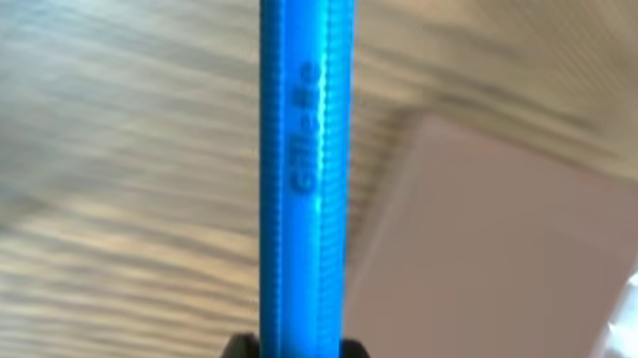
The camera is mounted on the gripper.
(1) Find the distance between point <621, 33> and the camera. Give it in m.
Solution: The camera is 0.353 m from point <621, 33>.
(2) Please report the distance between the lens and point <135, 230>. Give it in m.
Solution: It's roughly 0.188 m from the lens.
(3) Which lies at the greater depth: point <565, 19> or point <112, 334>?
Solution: Point <565, 19> lies farther out.
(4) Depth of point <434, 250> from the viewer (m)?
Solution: Maybe 0.232 m.
